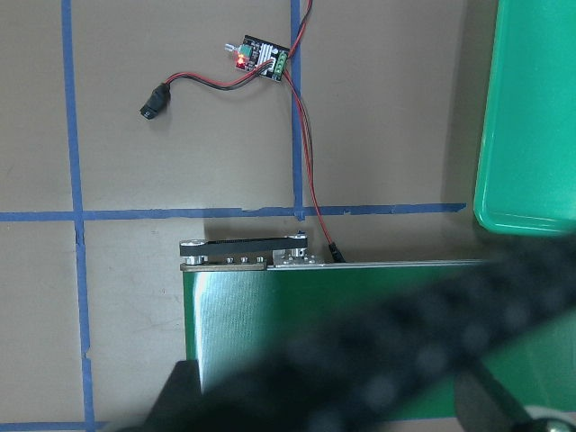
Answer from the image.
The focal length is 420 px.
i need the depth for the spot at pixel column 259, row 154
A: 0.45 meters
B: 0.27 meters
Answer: A
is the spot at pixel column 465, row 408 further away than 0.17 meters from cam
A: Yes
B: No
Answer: B
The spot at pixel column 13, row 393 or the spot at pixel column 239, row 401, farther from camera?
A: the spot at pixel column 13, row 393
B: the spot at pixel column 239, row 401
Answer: A
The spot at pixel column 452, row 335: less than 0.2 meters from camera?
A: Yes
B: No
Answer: A
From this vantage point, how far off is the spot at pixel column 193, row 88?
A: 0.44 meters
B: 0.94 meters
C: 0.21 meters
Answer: A
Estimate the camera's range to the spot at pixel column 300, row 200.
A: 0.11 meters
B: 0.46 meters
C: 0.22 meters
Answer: B
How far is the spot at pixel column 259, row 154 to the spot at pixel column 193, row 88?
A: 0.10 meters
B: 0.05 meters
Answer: A
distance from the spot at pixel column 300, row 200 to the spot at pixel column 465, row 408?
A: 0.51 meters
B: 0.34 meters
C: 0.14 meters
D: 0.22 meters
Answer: B
